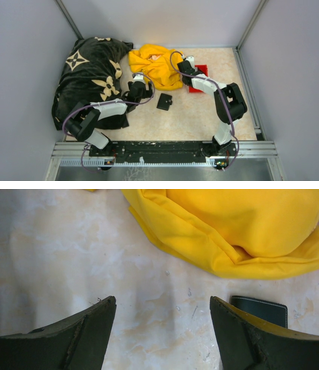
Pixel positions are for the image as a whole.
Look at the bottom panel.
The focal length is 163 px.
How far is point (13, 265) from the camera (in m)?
0.191
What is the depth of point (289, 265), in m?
0.184
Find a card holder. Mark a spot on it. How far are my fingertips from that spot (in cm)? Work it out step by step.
Where the fingertips would meet: at (161, 300), depth ≈ 14.9 cm
Card holder: at (263, 310), depth ≈ 20.1 cm
Ahead = object depth − fingertip depth = 20.1 − 14.9 = 5.2 cm
Right of the fingertips ≈ 12.6 cm
Down from the fingertips ≈ 1.9 cm
Straight-line distance = √(ahead² + right² + down²) = √(5.2² + 12.6² + 1.9²) = 13.8 cm
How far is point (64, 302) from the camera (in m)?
0.191
